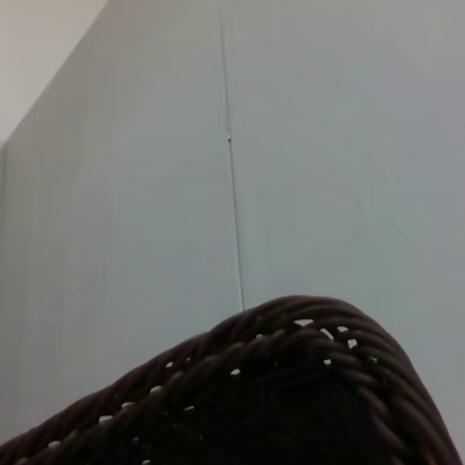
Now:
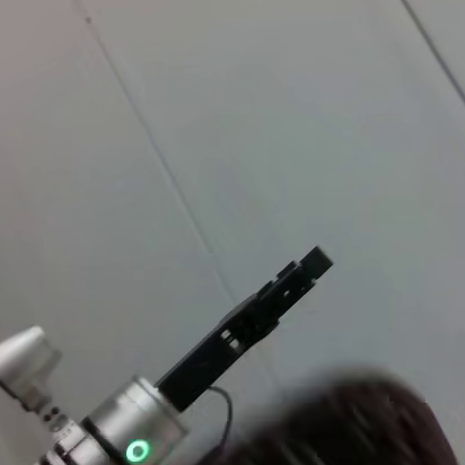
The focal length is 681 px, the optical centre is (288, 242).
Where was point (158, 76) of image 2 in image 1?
[272, 215]
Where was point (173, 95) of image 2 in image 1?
[279, 238]
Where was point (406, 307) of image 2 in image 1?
out of view
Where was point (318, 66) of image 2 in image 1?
[433, 267]
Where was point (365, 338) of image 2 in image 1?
out of view
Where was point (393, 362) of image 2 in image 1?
out of view
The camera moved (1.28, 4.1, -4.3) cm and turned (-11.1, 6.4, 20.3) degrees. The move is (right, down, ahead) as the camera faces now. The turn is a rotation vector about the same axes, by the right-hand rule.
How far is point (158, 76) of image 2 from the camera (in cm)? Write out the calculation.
Match in image 1: (272, 215)
Lens distortion: small
Corrected for the turn = (272, 215) rotated by (11.1, -6.4, -20.3) degrees = (163, 103)
Disparity in y = 103 - 76 = 27 px
Pixels from centre = 103 - 242 = -139 px
Depth = (focal length · move down - pixels from centre · move ahead) / disparity = (681 · 4.1 - (-139) · (-4.3)) / 27 = (2792.1 - 597.7) / 27 = 2194.4 / 27 = 81.3 cm
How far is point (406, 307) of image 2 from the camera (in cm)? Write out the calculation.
Match in image 1: out of view, so can't triangulate
Estimated depth ≈ 63.6 cm
